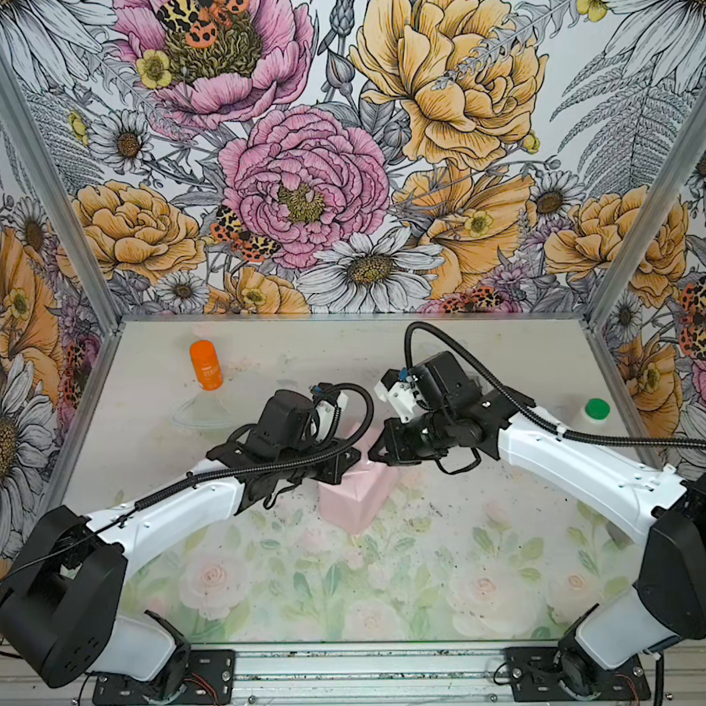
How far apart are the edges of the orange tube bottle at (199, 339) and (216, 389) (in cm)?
11.6
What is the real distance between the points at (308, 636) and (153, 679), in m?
0.247
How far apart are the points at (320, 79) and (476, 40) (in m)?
0.264
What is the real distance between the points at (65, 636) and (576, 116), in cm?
107.5
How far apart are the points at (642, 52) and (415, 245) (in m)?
0.509
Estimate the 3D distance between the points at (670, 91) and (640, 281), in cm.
38.5
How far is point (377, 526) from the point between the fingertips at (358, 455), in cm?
15.5
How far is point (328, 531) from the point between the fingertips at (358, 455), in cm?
16.1
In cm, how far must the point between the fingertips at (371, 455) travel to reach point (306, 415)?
18.8
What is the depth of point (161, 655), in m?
0.627
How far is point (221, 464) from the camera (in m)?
0.615
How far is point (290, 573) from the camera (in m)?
0.851
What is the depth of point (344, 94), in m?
0.898
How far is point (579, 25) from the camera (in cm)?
81.9
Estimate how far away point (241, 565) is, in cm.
86.4
